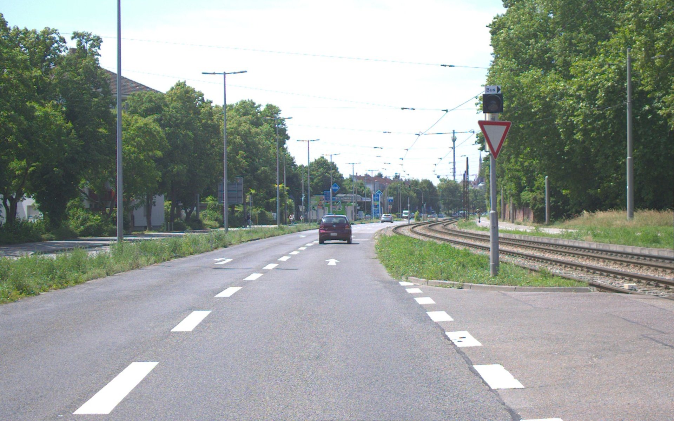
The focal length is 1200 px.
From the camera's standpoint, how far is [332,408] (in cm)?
911

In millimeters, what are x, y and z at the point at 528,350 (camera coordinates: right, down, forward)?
(2021, 1496, 12526)

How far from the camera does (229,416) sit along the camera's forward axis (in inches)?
347

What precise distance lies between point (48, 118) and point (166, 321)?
5273 cm

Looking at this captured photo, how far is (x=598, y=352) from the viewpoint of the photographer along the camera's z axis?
478 inches

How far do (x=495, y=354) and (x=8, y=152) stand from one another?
5320cm

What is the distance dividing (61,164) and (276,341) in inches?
2201

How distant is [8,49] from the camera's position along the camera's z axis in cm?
5582

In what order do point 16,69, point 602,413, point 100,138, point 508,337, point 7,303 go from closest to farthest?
point 602,413 → point 508,337 → point 7,303 → point 16,69 → point 100,138

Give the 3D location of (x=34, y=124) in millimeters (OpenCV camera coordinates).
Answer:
(-14702, -3999, 58806)

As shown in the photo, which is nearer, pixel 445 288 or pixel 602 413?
pixel 602 413

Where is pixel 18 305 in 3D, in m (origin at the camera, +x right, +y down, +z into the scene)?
(-5.28, 1.64, 20.06)

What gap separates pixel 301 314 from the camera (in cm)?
1805

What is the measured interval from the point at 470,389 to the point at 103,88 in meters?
70.1

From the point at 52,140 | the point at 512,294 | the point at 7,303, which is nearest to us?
the point at 7,303

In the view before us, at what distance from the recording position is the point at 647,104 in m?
77.0

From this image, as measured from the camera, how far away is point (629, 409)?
344 inches

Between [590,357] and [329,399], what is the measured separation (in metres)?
3.24

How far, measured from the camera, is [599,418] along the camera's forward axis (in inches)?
332

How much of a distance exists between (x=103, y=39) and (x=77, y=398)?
71.0 metres

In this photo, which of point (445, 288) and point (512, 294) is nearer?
point (512, 294)

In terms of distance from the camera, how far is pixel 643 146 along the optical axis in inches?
2624
